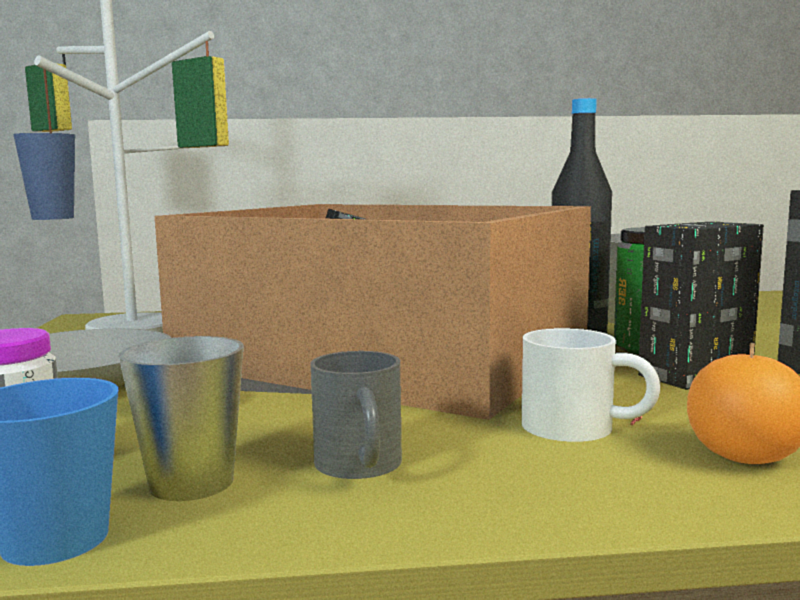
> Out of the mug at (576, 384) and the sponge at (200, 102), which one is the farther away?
the sponge
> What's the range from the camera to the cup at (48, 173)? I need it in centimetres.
90 cm
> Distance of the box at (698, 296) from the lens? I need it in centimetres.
69 cm
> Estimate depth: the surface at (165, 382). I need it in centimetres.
45 cm
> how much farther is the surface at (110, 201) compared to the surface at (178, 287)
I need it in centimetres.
58 cm
